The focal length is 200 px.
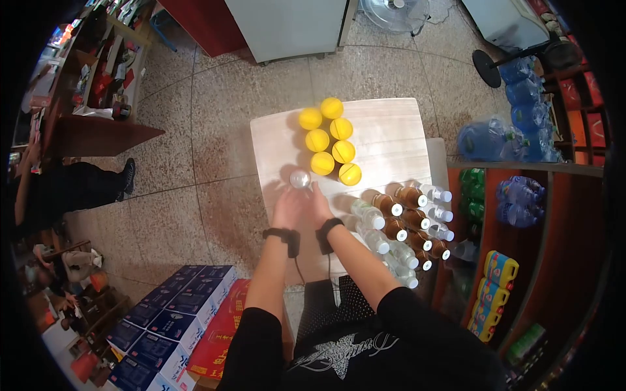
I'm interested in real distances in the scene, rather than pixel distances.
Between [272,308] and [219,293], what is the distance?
0.891 m

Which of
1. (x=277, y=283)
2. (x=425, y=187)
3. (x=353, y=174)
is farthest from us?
(x=425, y=187)

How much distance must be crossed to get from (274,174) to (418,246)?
545mm

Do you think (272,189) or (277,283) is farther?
(272,189)

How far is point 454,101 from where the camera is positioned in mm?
1089

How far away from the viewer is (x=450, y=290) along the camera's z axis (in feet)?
3.304

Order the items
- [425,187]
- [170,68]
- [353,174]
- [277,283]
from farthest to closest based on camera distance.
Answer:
[170,68] > [425,187] > [353,174] > [277,283]

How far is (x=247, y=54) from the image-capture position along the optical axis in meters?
1.064

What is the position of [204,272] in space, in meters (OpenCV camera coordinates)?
(-0.726, 0.514, 1.135)

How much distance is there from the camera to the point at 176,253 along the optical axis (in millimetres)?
1228

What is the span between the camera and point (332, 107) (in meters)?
0.523

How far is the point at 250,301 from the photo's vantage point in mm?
307

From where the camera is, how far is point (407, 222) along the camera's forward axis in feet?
1.989

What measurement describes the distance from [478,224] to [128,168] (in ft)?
8.629

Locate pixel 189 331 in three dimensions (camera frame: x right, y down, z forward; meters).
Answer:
(-0.530, 0.586, 0.590)

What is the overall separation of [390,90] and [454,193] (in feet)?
2.544

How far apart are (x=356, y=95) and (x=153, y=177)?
1566mm

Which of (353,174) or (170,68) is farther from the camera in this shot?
(170,68)

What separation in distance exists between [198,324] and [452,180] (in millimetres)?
1588

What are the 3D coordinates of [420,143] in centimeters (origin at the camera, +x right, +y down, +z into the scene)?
(39.3, -19.2, 64.2)

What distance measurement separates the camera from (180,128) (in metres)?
1.143

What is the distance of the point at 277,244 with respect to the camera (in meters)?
0.421
